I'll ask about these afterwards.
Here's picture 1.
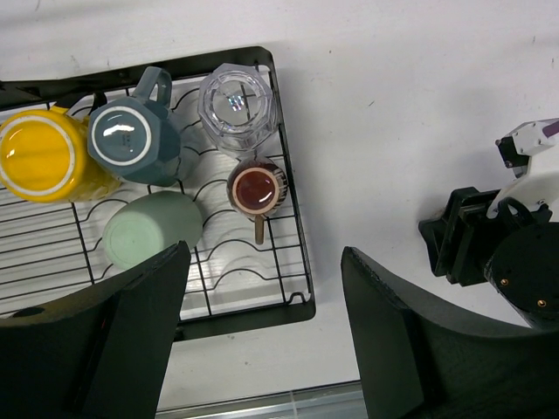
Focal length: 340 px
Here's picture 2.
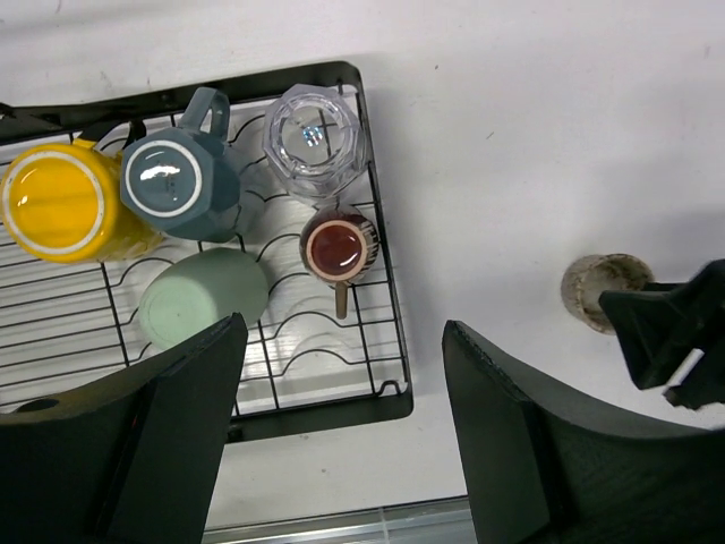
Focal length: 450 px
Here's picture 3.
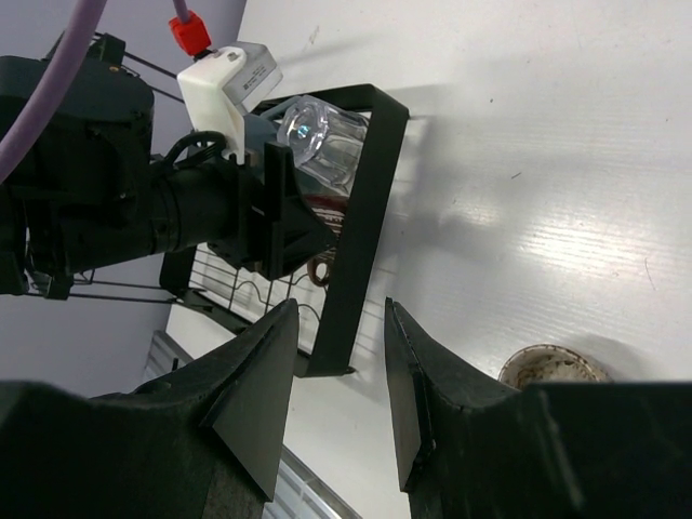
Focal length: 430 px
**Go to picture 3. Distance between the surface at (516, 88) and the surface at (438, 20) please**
5.3 inches

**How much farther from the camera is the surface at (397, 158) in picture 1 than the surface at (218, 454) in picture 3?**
13.9 inches

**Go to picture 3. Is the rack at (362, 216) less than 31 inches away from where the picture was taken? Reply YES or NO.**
YES

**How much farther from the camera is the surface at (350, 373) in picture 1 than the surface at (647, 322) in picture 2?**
6.1 inches

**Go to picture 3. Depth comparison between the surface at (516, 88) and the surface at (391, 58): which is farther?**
the surface at (391, 58)

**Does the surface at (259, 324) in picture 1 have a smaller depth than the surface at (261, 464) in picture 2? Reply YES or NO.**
YES

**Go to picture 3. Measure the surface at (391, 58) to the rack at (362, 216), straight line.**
8.1 inches

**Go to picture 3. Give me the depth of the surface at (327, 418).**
18.4 inches

